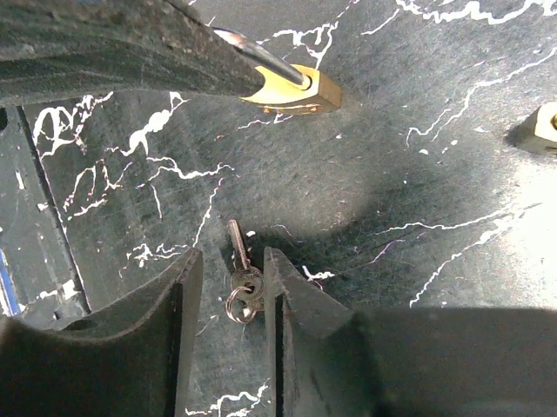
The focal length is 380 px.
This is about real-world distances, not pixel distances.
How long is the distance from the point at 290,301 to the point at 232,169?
81 mm

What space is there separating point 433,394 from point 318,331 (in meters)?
0.038

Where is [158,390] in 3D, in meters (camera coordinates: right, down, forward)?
(-0.029, 0.045, 0.089)

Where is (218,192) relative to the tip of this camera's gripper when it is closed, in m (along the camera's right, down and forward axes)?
(-0.007, -0.026, 0.015)

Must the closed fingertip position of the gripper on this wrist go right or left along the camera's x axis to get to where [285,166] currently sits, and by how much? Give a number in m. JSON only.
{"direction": "right", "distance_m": 0.021}

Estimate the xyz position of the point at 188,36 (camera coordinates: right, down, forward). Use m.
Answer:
(-0.015, -0.029, 0.062)

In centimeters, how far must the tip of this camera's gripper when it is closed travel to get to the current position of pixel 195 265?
1.4

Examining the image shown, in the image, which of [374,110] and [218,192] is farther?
[218,192]

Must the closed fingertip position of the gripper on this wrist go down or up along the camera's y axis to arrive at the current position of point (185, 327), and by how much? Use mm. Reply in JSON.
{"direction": "down", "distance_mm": 22}

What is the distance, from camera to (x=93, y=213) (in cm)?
19.7

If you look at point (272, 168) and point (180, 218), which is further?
point (180, 218)

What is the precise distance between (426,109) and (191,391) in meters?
0.157

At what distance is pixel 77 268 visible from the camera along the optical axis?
0.205 m

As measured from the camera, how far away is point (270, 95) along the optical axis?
0.117 m

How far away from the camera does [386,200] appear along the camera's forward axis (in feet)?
0.442

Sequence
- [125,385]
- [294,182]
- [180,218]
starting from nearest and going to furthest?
[125,385] → [294,182] → [180,218]

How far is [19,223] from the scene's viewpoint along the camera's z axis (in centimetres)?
23.0

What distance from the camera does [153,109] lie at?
17.5 centimetres

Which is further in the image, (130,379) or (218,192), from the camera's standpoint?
(218,192)

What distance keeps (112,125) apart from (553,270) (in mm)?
190

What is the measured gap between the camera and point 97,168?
19.4 cm

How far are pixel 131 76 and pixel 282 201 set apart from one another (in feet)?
0.276

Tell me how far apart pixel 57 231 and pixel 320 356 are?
0.211 metres

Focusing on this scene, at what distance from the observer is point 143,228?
0.183m

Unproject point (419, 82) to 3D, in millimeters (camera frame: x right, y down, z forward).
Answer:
(46, -42, 128)

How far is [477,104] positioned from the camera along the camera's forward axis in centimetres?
12.2

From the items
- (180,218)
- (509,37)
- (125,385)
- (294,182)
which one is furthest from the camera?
(180,218)
